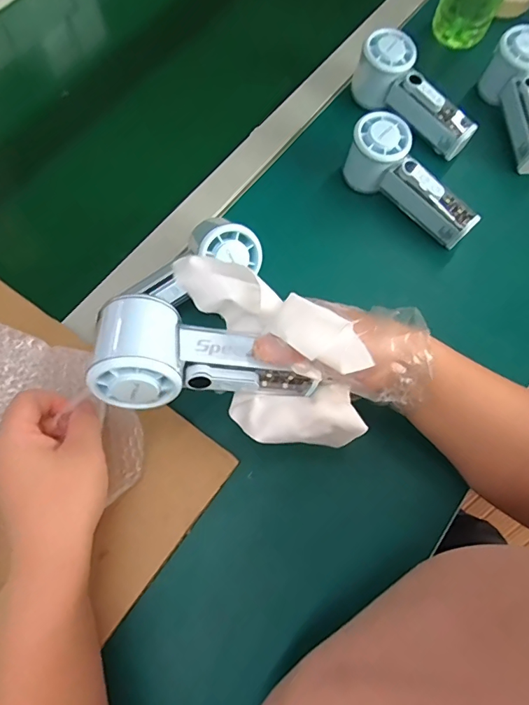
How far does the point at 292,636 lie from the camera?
35.7 cm

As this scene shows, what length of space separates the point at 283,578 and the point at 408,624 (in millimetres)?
157

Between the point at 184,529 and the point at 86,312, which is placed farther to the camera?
the point at 86,312

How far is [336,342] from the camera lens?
0.284m

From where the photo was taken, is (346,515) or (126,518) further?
(346,515)

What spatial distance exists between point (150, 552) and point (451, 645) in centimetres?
22.3

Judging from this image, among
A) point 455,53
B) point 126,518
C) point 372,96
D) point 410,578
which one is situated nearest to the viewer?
point 410,578

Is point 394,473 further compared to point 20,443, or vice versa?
point 394,473

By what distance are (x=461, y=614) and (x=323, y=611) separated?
6.51 inches

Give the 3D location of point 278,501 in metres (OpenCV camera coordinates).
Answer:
(0.013, 0.135, 0.396)

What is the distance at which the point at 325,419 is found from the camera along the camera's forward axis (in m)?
0.312

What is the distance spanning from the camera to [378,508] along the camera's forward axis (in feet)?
1.279

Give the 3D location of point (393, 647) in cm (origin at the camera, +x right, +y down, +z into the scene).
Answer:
(6.9, 15.8, 23.2)

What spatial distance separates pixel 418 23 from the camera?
1.990 ft

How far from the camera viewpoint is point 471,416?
0.330 meters

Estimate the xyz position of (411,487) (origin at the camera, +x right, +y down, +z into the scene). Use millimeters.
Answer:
(128, 119, 385)

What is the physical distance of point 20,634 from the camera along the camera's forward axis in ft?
0.808

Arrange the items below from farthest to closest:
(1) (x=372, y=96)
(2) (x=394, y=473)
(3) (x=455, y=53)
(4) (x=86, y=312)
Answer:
1. (3) (x=455, y=53)
2. (1) (x=372, y=96)
3. (4) (x=86, y=312)
4. (2) (x=394, y=473)

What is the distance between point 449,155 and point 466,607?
0.444 metres

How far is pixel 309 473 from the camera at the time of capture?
400 millimetres

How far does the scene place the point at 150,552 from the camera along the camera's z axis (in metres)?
0.345

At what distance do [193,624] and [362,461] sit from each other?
0.634ft

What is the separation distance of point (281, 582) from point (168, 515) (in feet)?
0.378
